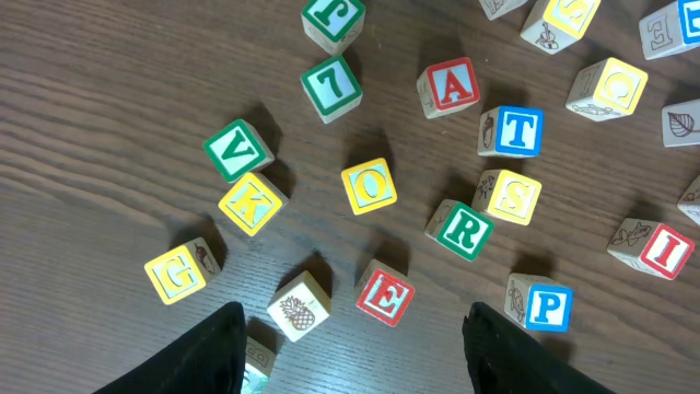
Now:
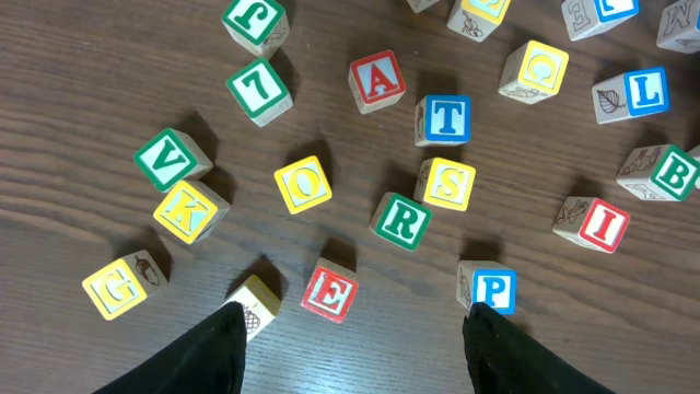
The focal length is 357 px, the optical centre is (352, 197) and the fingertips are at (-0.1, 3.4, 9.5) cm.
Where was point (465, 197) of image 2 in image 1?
[528, 212]
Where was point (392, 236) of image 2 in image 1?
[452, 245]
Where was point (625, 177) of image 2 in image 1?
[687, 203]
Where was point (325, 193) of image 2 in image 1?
[390, 196]
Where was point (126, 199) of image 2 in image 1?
[186, 185]
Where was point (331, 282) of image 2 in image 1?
[388, 285]
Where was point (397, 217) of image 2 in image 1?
[459, 226]
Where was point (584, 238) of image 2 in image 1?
[644, 262]
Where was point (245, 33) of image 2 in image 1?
[324, 29]
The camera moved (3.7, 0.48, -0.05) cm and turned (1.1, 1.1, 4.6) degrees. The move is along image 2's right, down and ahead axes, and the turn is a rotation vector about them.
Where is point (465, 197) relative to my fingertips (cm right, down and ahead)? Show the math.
In image 1: (528, 212)
Lens distortion: small
Without the rotation = (528, 212) rotated by (-1.1, -1.1, -4.6) degrees = (521, 205)
Shift in x = 521 - 465 = 56 px
Pixels from centre = 521 - 352 = 169 px
Depth = (focal length * move right - pixels from centre * move ahead) / shift = (357 * 3.7 - 169 * (-0.05)) / 56 = (1320.9 - (-8.45)) / 56 = 1329.35 / 56 = 23.7 cm
Right of the camera = (x - centre x) * depth / focal length = (465 - 352) * 23.7 / 357 = 7.5 cm
Down from the camera = (y - centre y) * depth / focal length = (197 - 197) * 23.7 / 357 = 0.0 cm
From the fingertips = (right, down, depth) - fingertips = (7.5, 0.0, 23.7) - (-0.1, 3.4, 9.5) = (7.6, -3.4, 14.2) cm
Would the fingertips close on that exact spot? no
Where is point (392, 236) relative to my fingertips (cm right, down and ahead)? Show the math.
In image 1: (452, 245)
Lens distortion: small
Without the rotation = (452, 245) rotated by (-1.1, -1.1, -4.6) degrees = (449, 244)
Shift in x = 449 - 392 = 57 px
Pixels from centre = 449 - 352 = 97 px
Depth = (focal length * move right - pixels from centre * move ahead) / shift = (357 * 3.7 - 97 * (-0.05)) / 57 = (1320.9 - (-4.85)) / 57 = 1325.75 / 57 = 23.3 cm
Right of the camera = (x - centre x) * depth / focal length = (392 - 352) * 23.3 / 357 = 2.6 cm
Down from the camera = (y - centre y) * depth / focal length = (236 - 197) * 23.3 / 357 = 2.5 cm
From the fingertips = (right, down, depth) - fingertips = (2.6, 2.5, 23.3) - (-0.1, 3.4, 9.5) = (2.7, -0.9, 13.8) cm
Would the fingertips close on that exact spot? no
